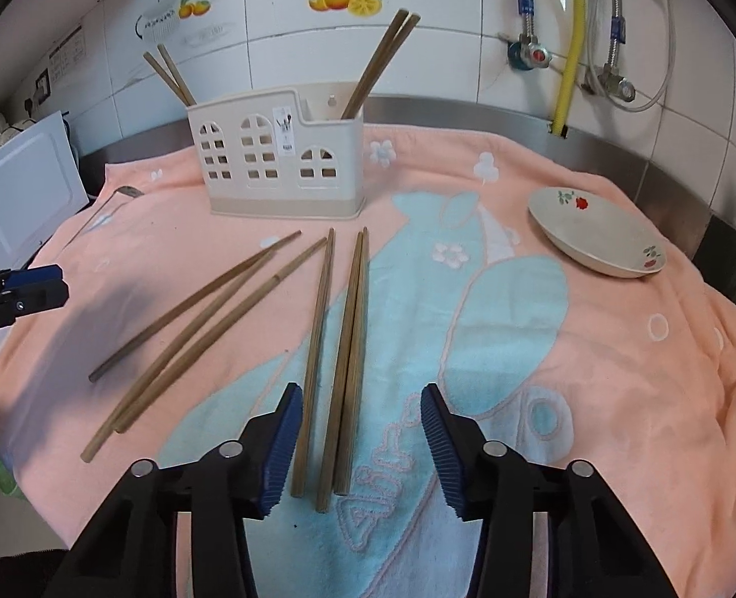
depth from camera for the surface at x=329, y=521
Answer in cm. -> about 12.0 centimetres
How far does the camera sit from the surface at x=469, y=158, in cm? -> about 37.7 centimetres
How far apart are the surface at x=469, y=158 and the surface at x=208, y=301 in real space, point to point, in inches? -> about 14.2 inches
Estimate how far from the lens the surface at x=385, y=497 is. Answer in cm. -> about 12.9 centimetres
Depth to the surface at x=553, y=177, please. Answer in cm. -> about 34.5 centimetres
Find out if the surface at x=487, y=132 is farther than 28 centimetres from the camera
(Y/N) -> Y
